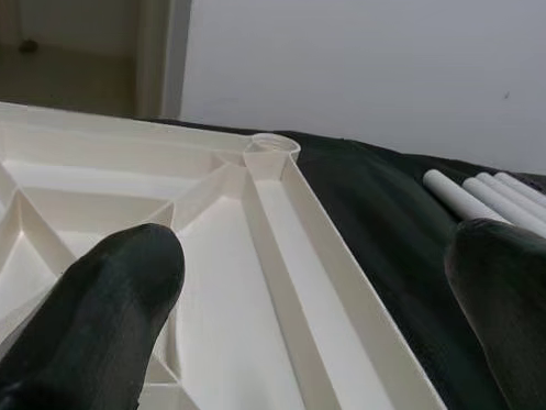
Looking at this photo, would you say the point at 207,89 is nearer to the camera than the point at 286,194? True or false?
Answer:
False
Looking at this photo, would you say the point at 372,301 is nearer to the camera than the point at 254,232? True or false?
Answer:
True
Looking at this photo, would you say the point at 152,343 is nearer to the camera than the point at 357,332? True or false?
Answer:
True
